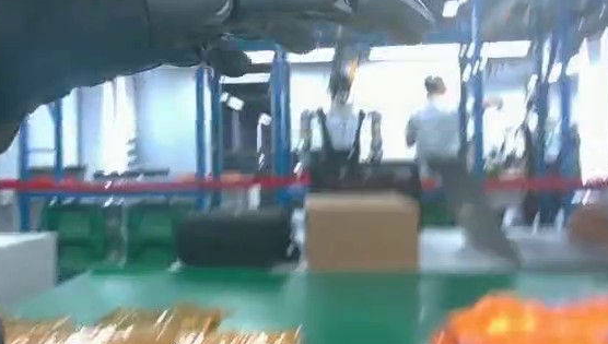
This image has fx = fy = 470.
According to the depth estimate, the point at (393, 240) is 845 mm from the camera.
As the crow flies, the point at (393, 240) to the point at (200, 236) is 368 mm.
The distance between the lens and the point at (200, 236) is 918 mm.
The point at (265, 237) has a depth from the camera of 910 mm.
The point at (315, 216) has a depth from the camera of 862 mm.
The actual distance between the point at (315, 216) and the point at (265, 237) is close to 116 mm.
